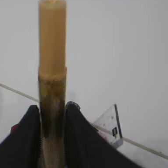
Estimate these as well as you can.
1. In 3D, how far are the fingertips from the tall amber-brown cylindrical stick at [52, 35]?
48 millimetres.
